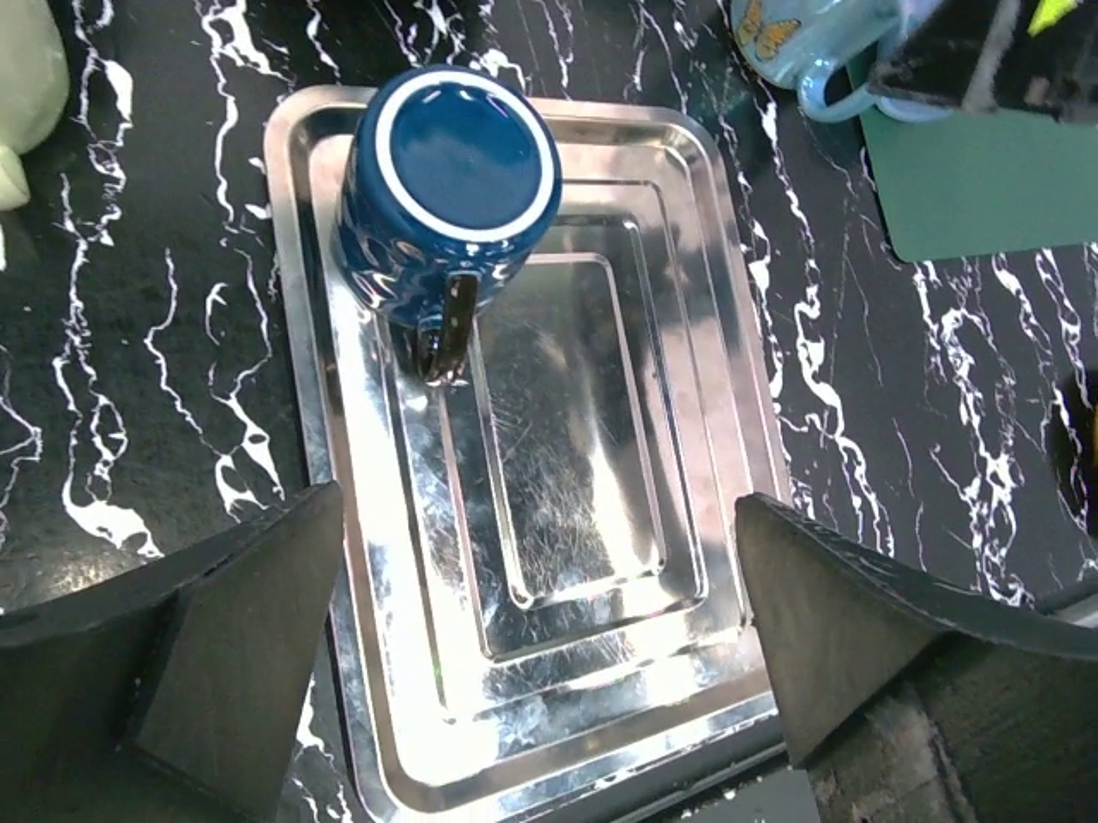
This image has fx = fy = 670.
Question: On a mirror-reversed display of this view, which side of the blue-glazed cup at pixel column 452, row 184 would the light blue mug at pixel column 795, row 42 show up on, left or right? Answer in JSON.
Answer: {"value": "left"}

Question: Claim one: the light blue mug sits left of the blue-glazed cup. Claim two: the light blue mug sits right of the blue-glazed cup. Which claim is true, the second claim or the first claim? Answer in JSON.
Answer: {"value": "the second claim"}

